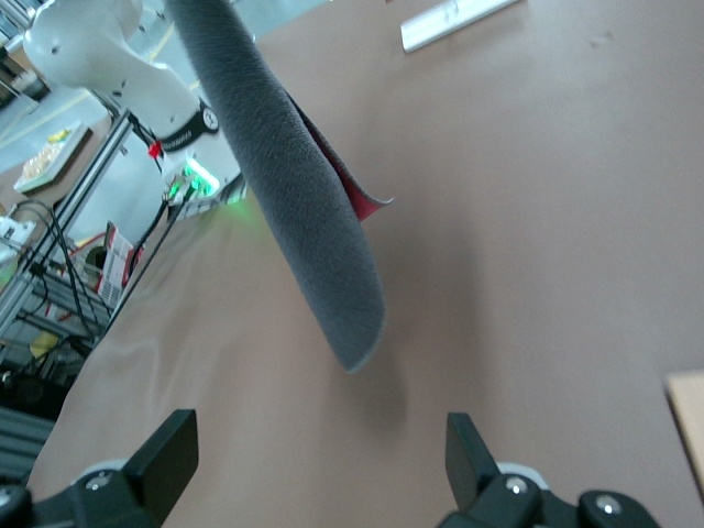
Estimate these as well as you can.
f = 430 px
Between the spot at pixel (45,496) and the spot at pixel (582,298), the one that comes first in depth is the spot at pixel (582,298).
In the real scene, the spot at pixel (582,298) and the spot at pixel (210,398) are separated by 477 millimetres, point to point.
Of the two, the spot at pixel (422,499) and the spot at pixel (534,109), the one nearest the camera is the spot at pixel (422,499).
The distance from the spot at pixel (534,109) to the spot at pixel (422,499) is 524 millimetres.
In camera coordinates, the spot at pixel (210,398) has a depth of 580 millimetres.
Of the spot at pixel (468,323) and the spot at pixel (471,228), the camera is closer to the spot at pixel (468,323).
The distance of the spot at pixel (468,323) from the spot at pixel (45,496) is about 661 millimetres.
